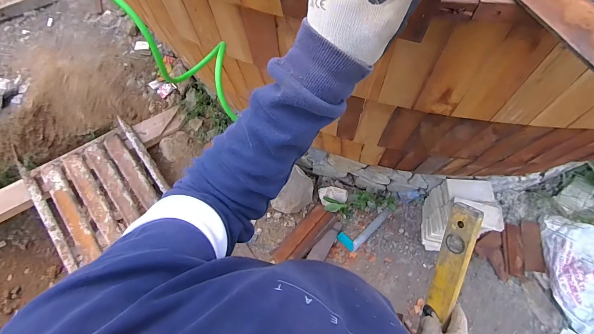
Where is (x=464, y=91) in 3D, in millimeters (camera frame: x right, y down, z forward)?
(333, -152, 601)

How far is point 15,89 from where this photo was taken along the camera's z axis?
1.819 m

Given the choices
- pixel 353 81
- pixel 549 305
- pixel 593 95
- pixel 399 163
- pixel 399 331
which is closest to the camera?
pixel 353 81

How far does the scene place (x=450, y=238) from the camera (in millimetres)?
564

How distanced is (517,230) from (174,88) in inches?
78.69

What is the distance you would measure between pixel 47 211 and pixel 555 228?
2460mm

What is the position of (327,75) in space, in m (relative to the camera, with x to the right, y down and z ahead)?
(0.026, -0.078, 0.255)

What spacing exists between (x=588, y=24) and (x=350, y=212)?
1.280 metres

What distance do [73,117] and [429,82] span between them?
211.5cm

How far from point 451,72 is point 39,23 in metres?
2.634

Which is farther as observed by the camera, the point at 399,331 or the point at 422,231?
the point at 422,231

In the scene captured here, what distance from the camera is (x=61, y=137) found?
192.8cm

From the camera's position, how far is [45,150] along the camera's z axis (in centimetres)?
191.3

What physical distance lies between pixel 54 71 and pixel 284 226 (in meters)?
1.731

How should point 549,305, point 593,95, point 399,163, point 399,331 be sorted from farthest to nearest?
1. point 549,305
2. point 399,163
3. point 593,95
4. point 399,331

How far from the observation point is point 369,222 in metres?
1.549

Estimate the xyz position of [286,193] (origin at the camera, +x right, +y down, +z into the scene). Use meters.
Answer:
(-0.053, 0.135, 1.524)

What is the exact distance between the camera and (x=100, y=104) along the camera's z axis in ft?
5.999

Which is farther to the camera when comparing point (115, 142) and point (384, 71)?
point (115, 142)

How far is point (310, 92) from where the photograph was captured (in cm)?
26.3

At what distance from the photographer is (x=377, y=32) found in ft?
0.767

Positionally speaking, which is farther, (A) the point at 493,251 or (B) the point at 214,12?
(A) the point at 493,251

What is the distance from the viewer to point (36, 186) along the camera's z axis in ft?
4.863
